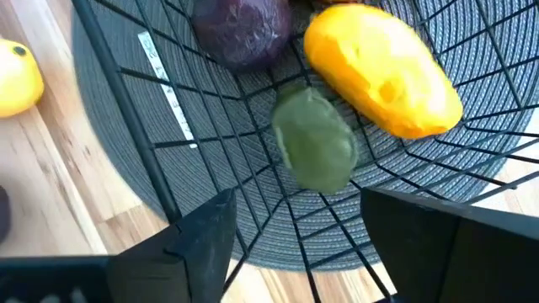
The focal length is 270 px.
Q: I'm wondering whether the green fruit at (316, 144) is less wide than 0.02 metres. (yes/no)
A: no
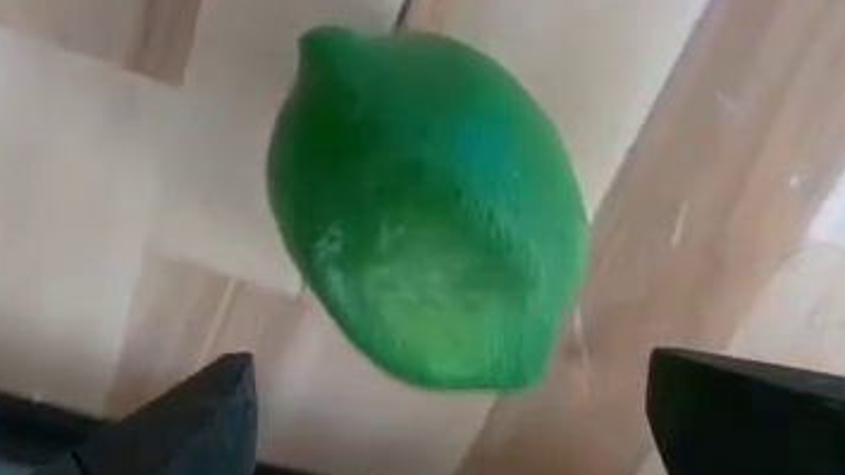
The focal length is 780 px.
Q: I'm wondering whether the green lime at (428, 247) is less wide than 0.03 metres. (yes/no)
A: no
